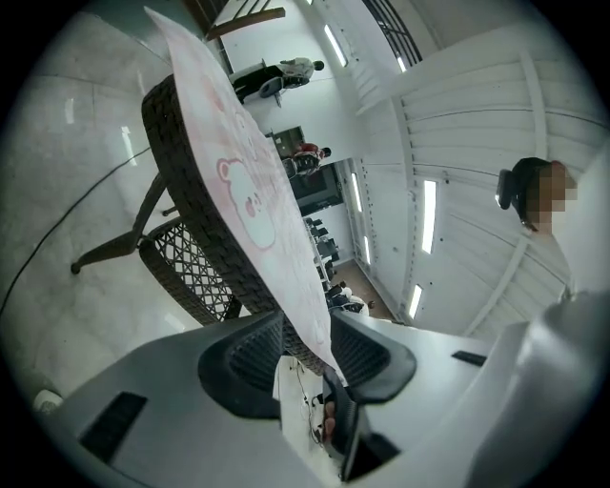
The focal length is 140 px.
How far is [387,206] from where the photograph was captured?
341.5 cm

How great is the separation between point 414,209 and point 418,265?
4.525 feet

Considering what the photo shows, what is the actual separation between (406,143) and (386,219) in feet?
6.995

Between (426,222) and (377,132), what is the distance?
2.274 meters

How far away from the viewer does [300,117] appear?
2.433 meters

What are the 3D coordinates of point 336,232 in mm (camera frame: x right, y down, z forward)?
(1062, -404, 4930)

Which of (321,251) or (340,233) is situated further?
(340,233)

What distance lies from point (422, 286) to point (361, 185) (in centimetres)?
326.3

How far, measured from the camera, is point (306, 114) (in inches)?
95.33

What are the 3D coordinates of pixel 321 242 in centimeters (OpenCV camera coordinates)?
(40.3, -2.9, 376.8)

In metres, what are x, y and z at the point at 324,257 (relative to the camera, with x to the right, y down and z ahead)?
(0.420, 0.329, 3.297)

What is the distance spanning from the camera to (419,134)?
161.9cm

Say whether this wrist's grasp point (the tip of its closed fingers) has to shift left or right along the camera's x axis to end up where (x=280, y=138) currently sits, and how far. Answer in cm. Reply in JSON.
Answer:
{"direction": "left", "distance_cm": 54.0}

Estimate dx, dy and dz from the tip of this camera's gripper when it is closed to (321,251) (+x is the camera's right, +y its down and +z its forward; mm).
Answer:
(366, 131, 3386)

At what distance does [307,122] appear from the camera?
2520mm

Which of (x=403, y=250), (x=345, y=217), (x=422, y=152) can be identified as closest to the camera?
(x=422, y=152)

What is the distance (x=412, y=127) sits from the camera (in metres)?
1.674

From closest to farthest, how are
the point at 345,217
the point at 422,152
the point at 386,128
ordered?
1. the point at 422,152
2. the point at 386,128
3. the point at 345,217

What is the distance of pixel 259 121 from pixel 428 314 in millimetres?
5832

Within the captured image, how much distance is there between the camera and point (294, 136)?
8.552ft

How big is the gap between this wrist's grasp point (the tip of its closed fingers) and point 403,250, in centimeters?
405.5

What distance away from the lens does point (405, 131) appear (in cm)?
178.5

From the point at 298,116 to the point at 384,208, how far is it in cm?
305.4

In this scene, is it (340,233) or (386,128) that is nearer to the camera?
(386,128)

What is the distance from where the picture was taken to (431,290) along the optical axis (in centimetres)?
257.7

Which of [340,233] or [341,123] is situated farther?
[340,233]
